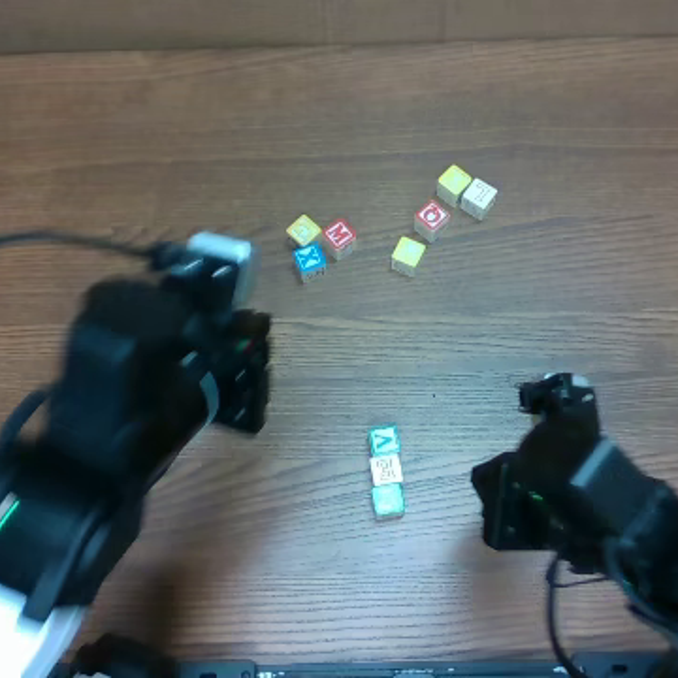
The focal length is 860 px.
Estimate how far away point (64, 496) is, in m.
0.433
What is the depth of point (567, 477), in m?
0.492
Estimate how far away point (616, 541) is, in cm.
50.0
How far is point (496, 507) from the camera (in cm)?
61.3
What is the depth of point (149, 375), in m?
0.467
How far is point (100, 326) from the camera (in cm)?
44.2
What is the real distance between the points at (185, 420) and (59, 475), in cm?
10.3
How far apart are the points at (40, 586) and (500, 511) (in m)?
0.323
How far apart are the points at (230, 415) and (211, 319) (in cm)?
6.9
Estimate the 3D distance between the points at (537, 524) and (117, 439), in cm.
30.4
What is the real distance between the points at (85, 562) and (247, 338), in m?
0.189
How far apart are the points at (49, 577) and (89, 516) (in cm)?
3.4
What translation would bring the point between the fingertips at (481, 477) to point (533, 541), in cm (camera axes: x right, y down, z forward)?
2.4, 3.1, -9.6
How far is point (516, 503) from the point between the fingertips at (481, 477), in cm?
10.4
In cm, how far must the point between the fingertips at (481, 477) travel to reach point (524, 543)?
10.4
